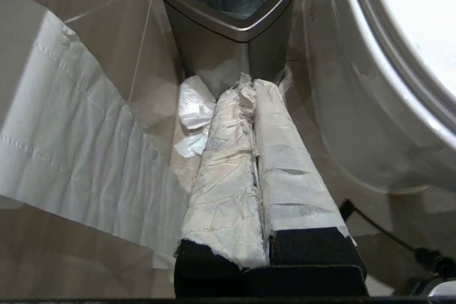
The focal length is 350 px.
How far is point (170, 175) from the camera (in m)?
0.419
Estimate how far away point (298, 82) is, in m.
0.871
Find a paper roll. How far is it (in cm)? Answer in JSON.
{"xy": [16, 130], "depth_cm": 17.0}
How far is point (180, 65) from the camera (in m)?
0.846
